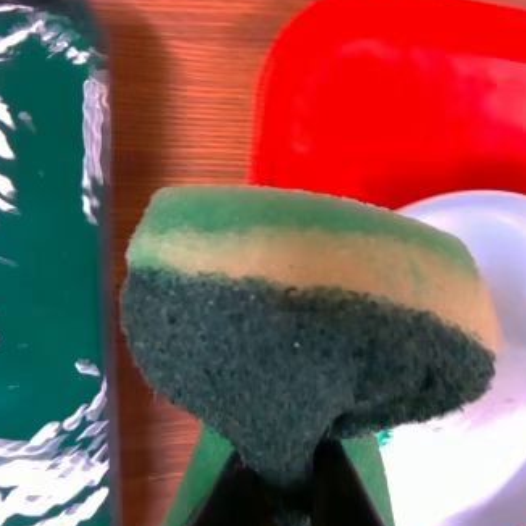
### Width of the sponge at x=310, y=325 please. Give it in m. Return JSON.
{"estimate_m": 0.055}

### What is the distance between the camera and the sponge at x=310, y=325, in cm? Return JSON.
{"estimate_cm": 7.1}

